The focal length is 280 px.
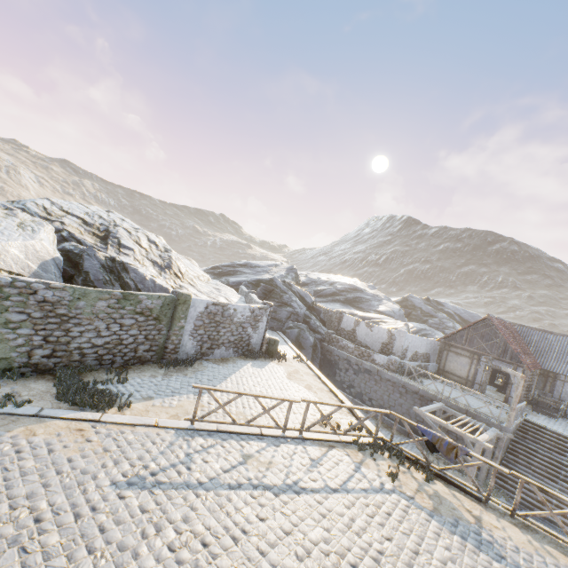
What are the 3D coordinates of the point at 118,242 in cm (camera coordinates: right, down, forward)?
(-1029, -257, 1766)

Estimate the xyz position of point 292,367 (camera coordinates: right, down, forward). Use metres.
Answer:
(0.49, 4.84, 16.39)

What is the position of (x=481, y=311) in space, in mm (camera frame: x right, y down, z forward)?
(54321, 7446, 78125)

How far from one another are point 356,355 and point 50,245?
68.6ft

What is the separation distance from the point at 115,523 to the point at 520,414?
70.2 feet

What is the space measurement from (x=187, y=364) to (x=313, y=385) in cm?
626

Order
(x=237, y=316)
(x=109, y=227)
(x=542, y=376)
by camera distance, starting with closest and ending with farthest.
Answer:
(x=237, y=316)
(x=109, y=227)
(x=542, y=376)

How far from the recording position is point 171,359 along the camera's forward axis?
12.6m

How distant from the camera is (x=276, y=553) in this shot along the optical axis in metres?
5.26

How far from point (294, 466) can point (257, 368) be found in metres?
7.18

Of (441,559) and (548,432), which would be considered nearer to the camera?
(441,559)

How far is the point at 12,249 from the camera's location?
10031mm

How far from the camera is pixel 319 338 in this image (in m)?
25.9

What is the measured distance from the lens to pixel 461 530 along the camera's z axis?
277 inches

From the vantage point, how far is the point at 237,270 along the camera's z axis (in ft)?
114

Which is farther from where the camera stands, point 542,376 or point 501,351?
point 542,376

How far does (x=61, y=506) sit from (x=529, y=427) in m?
23.4

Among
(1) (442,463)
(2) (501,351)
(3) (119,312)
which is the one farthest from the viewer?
(2) (501,351)

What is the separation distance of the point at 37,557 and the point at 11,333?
262 inches

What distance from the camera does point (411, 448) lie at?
1738 centimetres

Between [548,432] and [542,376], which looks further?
[542,376]

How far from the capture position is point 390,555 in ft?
19.1

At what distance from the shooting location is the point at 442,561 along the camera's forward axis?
5988 mm
